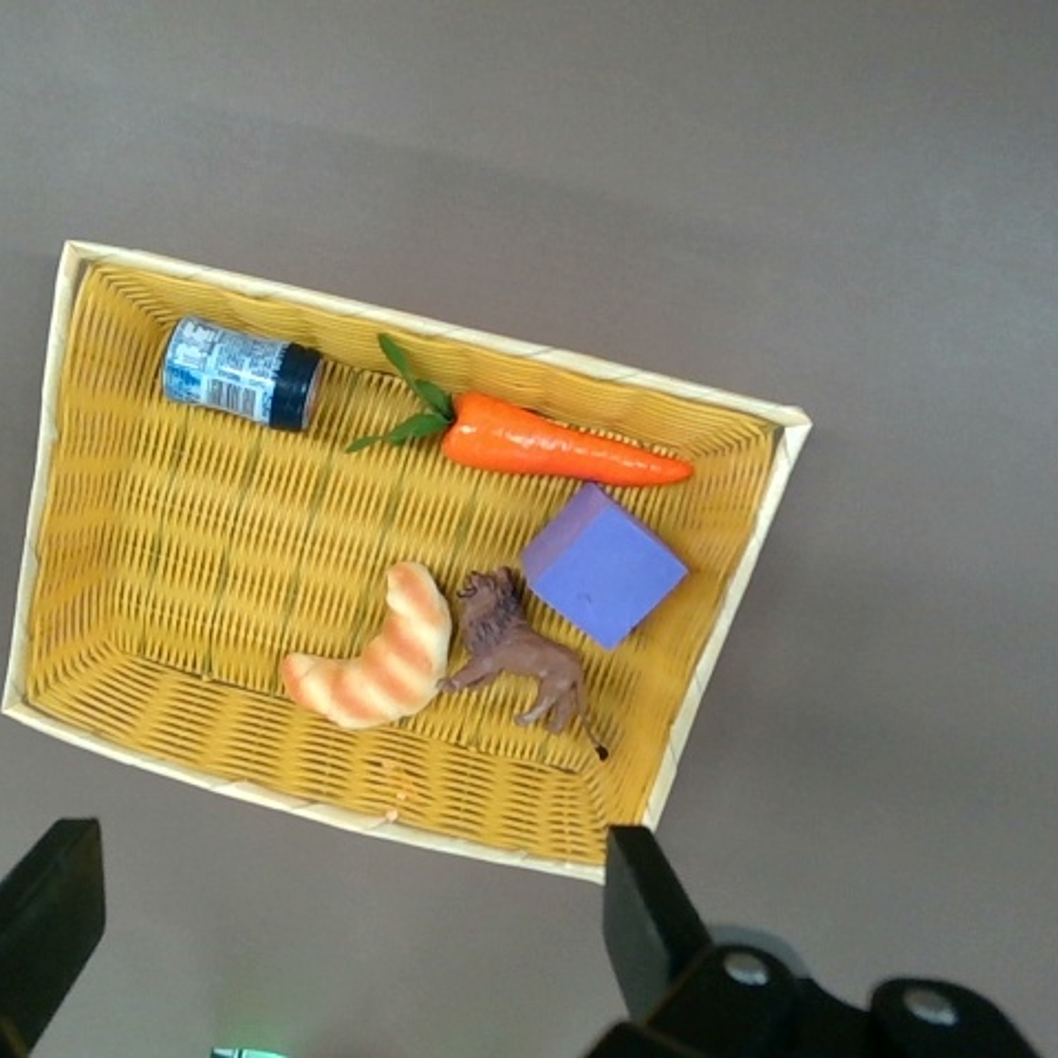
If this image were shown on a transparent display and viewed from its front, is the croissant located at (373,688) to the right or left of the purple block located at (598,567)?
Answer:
left
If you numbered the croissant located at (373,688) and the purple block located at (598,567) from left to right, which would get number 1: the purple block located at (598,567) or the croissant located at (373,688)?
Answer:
the croissant
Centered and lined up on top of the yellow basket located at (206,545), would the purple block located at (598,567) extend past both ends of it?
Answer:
no
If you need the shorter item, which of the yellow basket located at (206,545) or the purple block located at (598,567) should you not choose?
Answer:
the yellow basket
